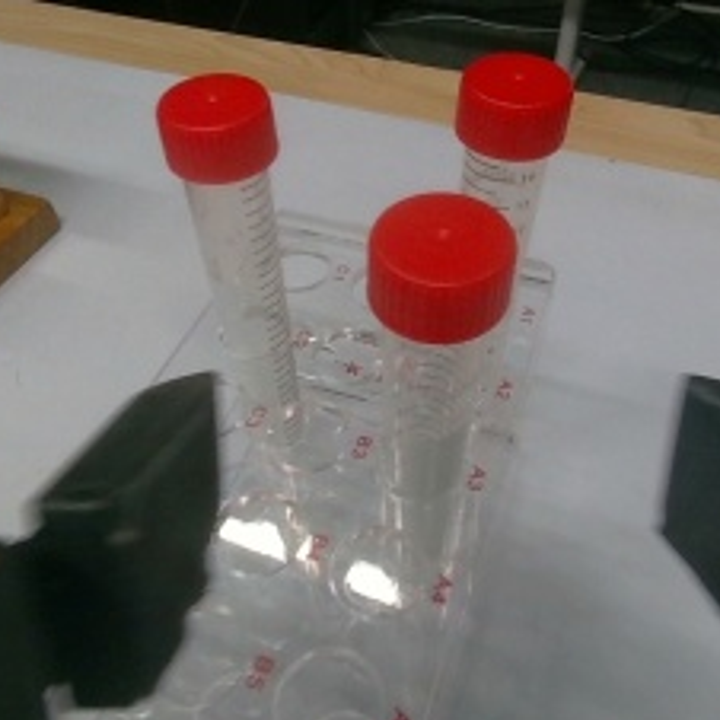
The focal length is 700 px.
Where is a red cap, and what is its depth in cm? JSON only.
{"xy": [444, 240], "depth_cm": 9.3}
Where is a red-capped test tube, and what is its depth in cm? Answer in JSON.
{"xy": [514, 103], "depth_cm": 12.0}
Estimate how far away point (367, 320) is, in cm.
16.7
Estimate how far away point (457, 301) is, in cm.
9.1
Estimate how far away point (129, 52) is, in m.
0.464
